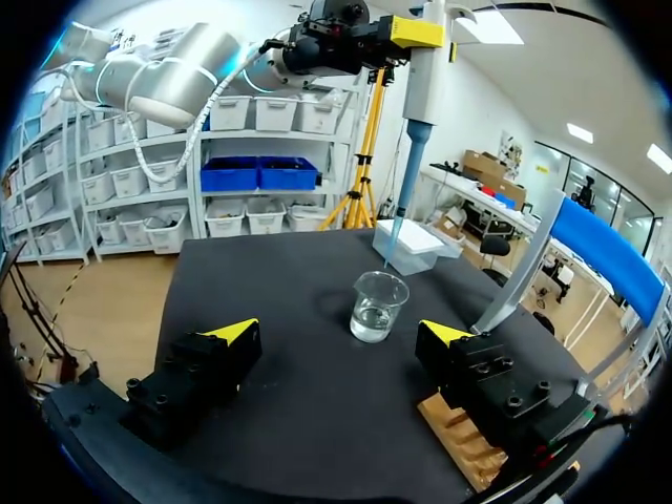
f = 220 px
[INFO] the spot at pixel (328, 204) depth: 86.7 inches.
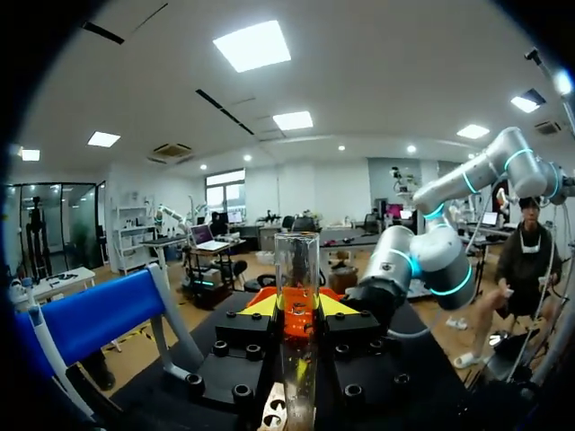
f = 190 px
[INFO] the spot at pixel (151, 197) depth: 149.4 inches.
